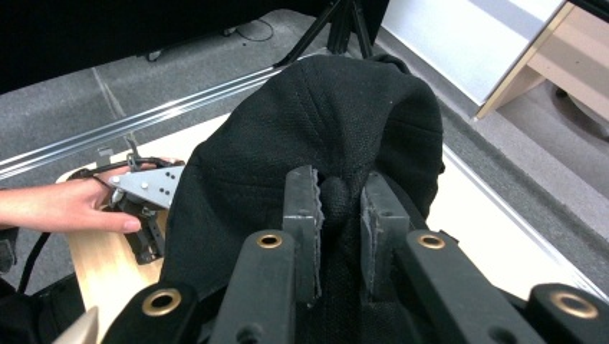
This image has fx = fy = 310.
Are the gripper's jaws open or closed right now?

The jaws are partly open, with dark fabric between them.

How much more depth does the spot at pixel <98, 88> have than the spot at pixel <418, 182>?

Approximately 122.9 centimetres.

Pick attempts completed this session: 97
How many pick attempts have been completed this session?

97 pick attempts have been completed this session.

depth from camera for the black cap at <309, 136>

Maybe 11.3 centimetres.

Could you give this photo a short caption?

Gripper holding dark fabric above a table

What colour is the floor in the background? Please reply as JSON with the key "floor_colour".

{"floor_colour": "grey"}

